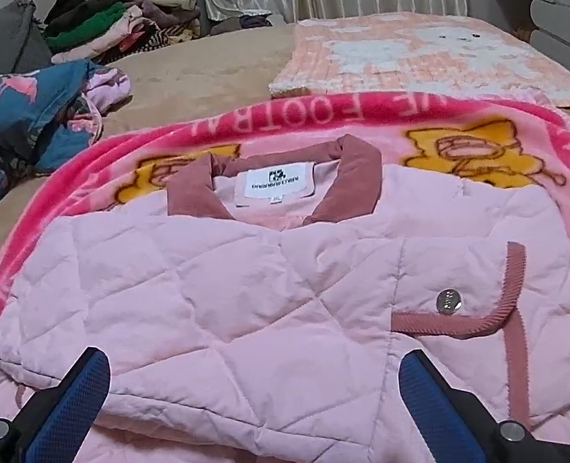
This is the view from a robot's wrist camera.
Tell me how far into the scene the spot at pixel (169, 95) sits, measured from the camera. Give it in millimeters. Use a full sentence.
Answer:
In this image, the depth of the spot at pixel (169, 95) is roughly 859 mm.
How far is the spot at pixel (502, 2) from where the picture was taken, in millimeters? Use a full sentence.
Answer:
The depth of the spot at pixel (502, 2) is 1868 mm.
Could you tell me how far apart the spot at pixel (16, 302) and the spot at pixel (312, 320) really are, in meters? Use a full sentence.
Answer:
The distance from the spot at pixel (16, 302) to the spot at pixel (312, 320) is 0.270 m.
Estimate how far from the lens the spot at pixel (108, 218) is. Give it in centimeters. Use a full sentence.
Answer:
The distance between the lens and the spot at pixel (108, 218) is 31.6 cm.
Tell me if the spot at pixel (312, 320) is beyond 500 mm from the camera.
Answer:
no
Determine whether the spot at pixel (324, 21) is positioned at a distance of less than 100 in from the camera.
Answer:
yes
